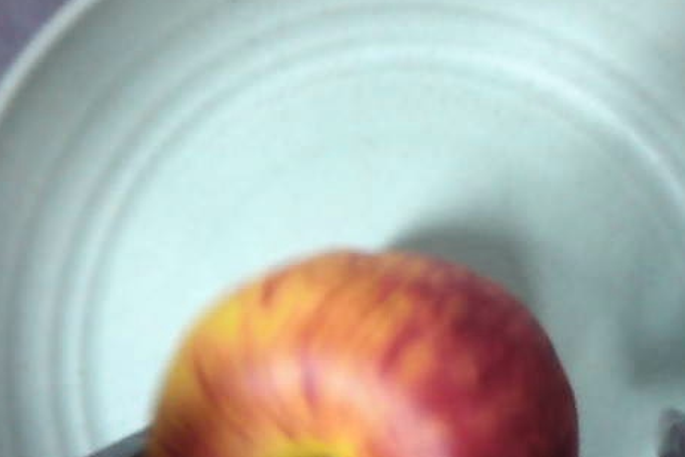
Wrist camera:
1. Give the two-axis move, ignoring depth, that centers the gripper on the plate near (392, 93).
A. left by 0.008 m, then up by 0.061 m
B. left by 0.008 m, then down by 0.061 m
A.
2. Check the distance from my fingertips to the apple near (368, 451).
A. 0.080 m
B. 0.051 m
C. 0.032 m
B.
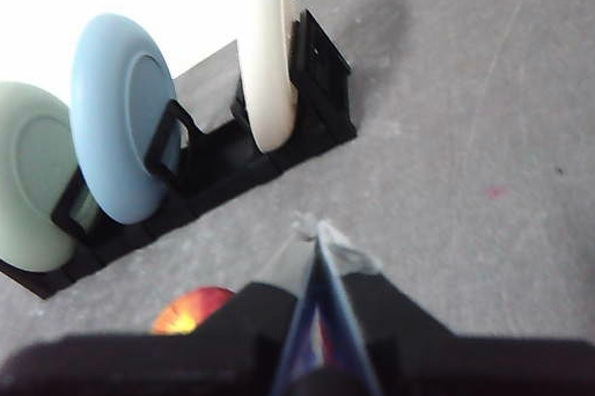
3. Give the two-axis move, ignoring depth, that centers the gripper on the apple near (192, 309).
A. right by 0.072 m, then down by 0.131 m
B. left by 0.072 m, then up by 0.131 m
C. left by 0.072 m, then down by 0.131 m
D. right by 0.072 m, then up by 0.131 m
C.
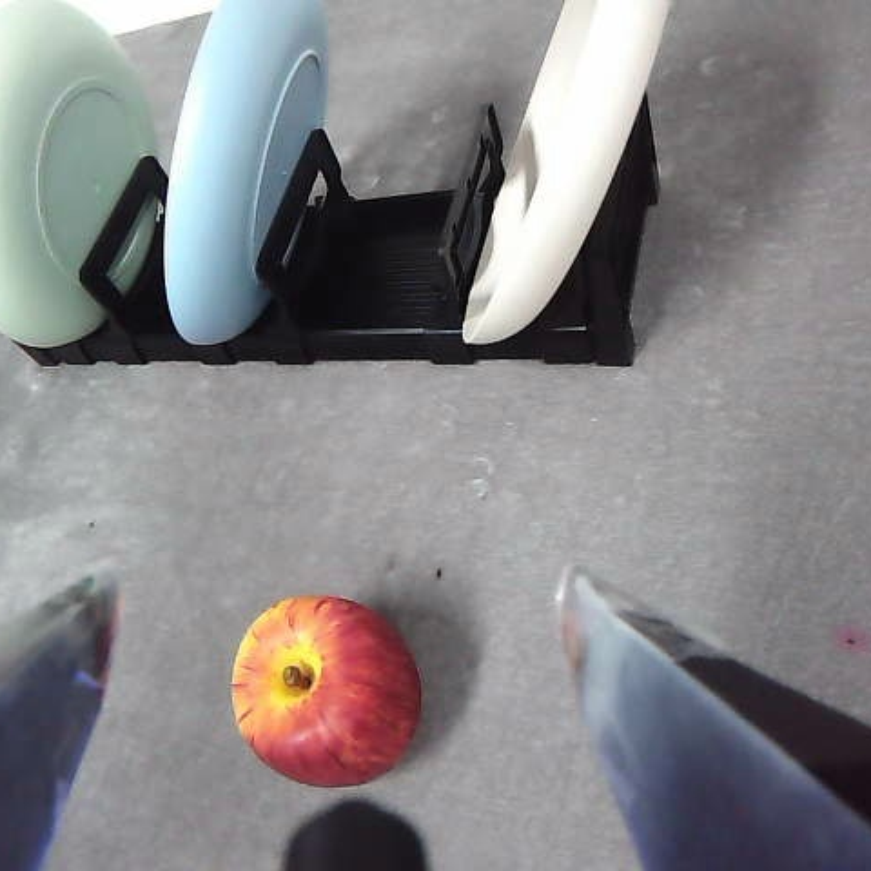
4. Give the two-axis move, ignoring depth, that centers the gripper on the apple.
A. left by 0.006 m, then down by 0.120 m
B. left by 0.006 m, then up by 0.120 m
A.
